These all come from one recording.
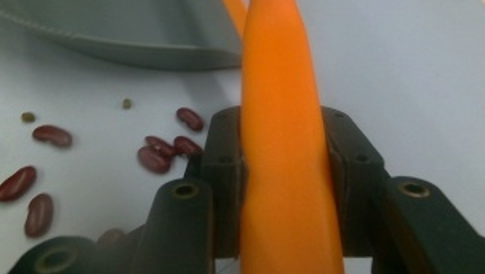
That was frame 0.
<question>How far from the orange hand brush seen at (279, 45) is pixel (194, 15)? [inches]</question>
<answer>5.1in</answer>
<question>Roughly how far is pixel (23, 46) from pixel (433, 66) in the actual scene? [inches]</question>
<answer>9.3in</answer>
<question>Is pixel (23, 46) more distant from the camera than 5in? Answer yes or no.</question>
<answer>yes</answer>
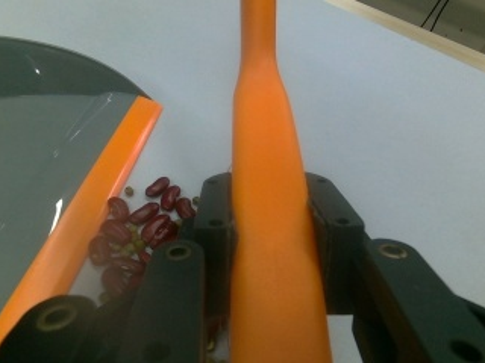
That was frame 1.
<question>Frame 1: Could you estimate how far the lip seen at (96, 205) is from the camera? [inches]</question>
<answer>6.3in</answer>
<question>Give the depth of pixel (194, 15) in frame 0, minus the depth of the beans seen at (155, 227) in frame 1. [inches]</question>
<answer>1.8in</answer>
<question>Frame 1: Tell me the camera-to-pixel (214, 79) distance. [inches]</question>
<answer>9.6in</answer>
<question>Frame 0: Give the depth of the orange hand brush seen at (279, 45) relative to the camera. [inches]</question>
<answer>3.5in</answer>
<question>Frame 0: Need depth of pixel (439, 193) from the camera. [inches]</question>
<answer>2.7in</answer>
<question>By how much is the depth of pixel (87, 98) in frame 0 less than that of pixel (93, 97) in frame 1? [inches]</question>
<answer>1.8in</answer>
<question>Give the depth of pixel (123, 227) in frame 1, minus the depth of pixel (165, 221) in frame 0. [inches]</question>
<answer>3.6in</answer>
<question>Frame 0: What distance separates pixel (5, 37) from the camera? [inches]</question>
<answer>7.1in</answer>
